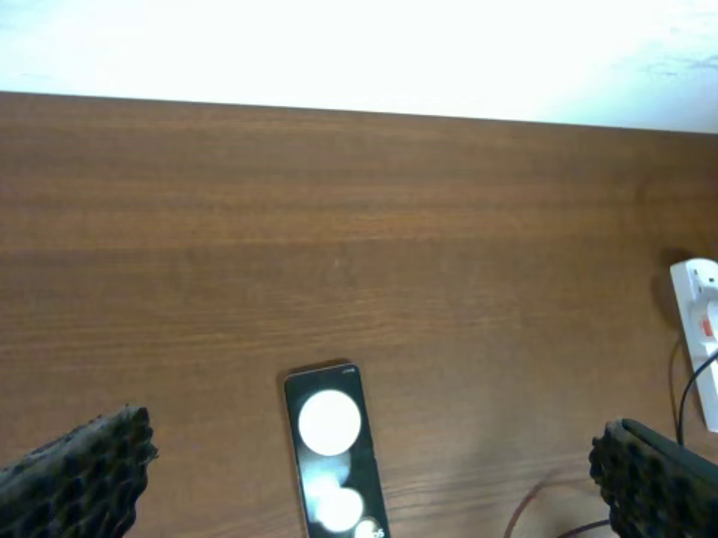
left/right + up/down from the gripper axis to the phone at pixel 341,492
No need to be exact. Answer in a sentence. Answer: In the tool frame, pointing the fingers straight at the phone at pixel 341,492 calls for a shift of 0.04 m to the left and 0.29 m down.
